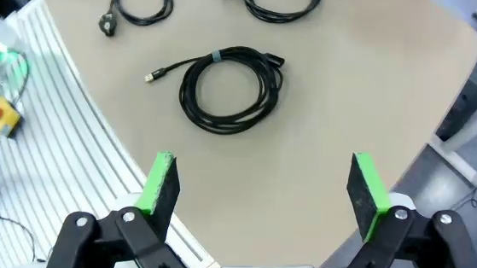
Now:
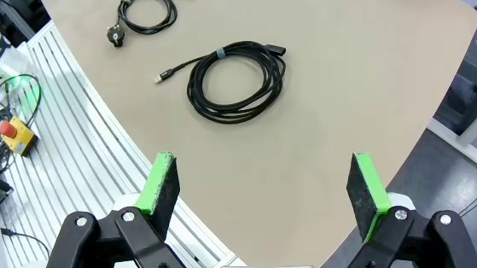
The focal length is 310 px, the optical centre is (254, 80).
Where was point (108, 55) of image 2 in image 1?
[99, 45]
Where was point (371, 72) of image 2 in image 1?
[371, 93]
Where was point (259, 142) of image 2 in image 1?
[251, 157]
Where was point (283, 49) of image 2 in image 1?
[282, 60]
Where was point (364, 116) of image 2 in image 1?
[359, 140]
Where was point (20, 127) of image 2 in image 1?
[7, 109]
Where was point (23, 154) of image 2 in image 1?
[8, 135]
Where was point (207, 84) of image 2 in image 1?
[201, 90]
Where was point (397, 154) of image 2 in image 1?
[387, 182]
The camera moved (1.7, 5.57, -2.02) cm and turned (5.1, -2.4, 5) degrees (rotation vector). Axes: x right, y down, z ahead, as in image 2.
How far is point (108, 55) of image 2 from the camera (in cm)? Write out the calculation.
Match in image 1: (99, 45)
Lens distortion: too large to triangulate
Estimated depth ≈ 57.5 cm
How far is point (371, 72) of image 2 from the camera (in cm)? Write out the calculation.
Match in image 1: (371, 93)
Lens distortion: too large to triangulate
Estimated depth ≈ 45.6 cm
